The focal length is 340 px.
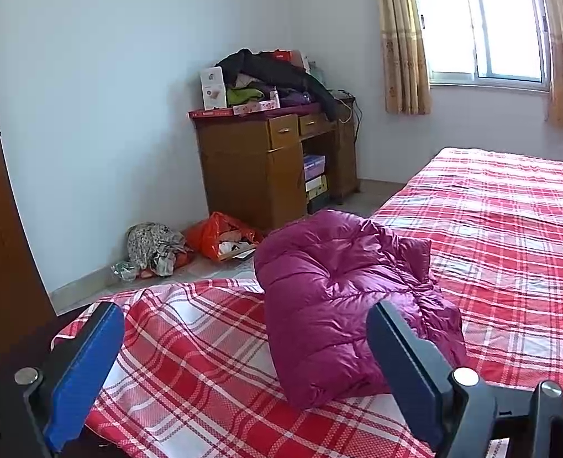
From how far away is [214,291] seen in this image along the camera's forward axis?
526mm

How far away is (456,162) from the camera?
115.8cm

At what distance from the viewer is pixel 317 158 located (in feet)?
7.21

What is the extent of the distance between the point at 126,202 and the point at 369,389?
5.697 feet

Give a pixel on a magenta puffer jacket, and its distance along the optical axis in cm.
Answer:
(345, 301), 36.5 cm

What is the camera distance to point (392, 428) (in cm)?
27.6

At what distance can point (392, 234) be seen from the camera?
476 millimetres

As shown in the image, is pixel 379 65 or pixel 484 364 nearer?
pixel 484 364

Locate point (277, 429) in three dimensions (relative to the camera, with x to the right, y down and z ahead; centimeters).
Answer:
(0.1, 19.9, 29.6)

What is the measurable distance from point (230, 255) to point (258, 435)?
4.936 feet

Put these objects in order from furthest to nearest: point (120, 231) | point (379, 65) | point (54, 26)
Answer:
1. point (379, 65)
2. point (120, 231)
3. point (54, 26)

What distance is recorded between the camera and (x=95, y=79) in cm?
144.8

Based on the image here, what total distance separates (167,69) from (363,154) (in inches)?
62.47

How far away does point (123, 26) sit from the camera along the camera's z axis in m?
1.48

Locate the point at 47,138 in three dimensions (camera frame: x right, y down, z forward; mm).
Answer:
(-1121, -429, 1321)

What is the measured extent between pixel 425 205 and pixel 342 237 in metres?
0.40

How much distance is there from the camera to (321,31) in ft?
7.78

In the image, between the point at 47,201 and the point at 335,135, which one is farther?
the point at 335,135
